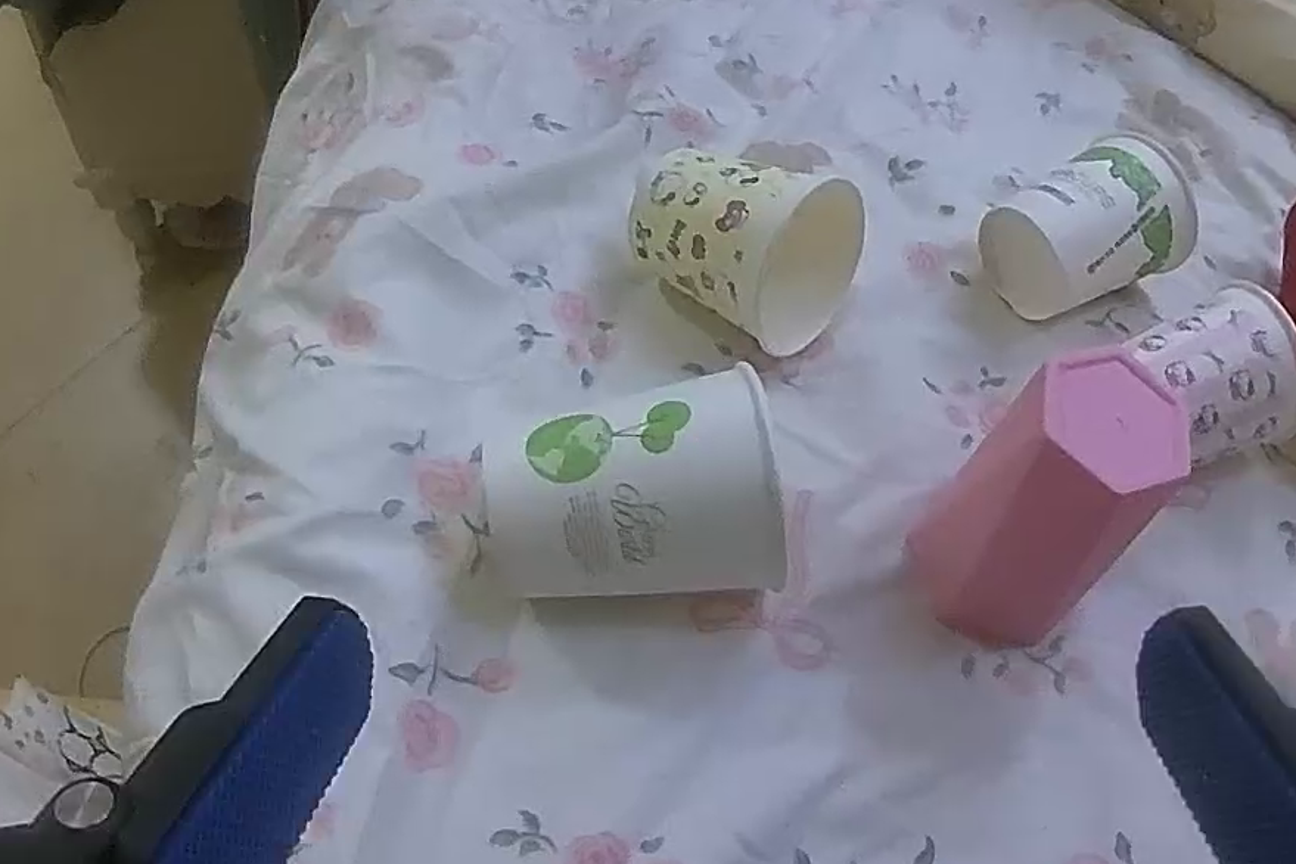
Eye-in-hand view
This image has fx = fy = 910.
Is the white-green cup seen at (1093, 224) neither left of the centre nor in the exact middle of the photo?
yes
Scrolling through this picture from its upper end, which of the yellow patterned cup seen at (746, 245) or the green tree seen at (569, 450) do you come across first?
the yellow patterned cup
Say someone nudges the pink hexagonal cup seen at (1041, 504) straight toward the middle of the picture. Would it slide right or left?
left
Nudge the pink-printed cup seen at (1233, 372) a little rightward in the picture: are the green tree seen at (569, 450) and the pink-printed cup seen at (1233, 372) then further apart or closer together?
further apart
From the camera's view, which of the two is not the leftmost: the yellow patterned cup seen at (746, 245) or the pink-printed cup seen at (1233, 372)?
the pink-printed cup
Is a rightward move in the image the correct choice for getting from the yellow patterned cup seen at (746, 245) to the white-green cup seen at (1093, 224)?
yes
